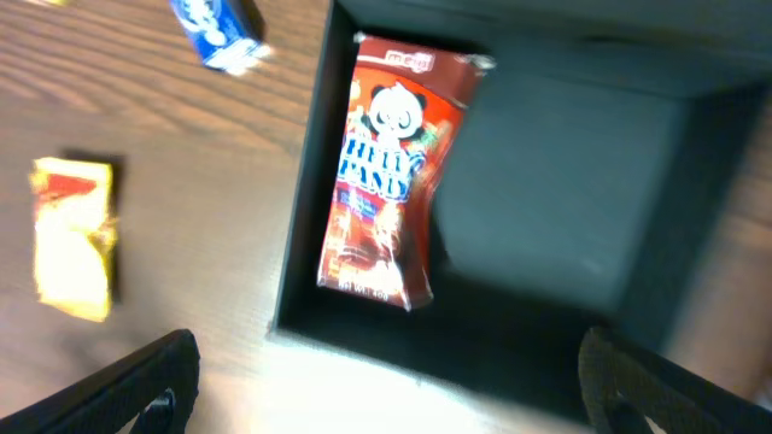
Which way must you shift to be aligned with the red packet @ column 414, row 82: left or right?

Easy: right.

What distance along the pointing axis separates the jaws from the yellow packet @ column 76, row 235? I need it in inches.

Still 7.8 in.

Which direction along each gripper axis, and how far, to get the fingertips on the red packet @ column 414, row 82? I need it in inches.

The gripper should go 0.6 in right, 2.0 in up and 5.4 in forward.

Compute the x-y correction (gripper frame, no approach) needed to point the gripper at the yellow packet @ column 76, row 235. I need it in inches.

It's 9.5 in left and 2.8 in down.

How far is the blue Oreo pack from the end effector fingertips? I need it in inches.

9.5 in.

